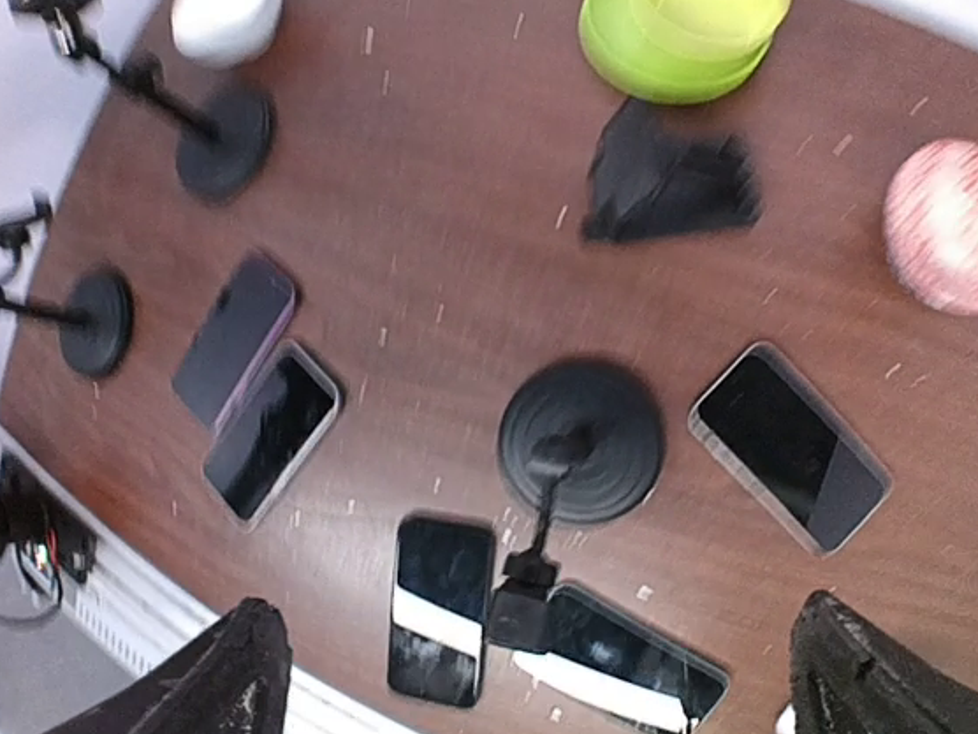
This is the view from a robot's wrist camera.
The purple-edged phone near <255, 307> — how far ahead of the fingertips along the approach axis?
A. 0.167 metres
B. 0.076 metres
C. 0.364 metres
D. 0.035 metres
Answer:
C
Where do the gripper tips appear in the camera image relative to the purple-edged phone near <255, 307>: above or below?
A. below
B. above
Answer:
A
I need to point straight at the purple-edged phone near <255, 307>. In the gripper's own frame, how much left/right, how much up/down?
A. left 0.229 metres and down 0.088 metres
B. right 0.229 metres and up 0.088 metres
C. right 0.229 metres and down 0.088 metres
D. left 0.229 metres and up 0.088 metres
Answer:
A
